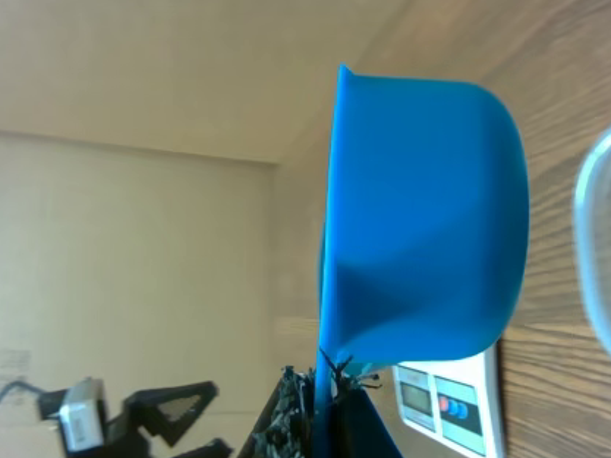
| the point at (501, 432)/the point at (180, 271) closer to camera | The point at (501, 432) |
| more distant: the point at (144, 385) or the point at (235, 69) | The point at (144, 385) |
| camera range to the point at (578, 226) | 21.8cm |
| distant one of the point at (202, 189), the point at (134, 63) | The point at (202, 189) |
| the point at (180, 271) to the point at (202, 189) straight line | 20.6cm |
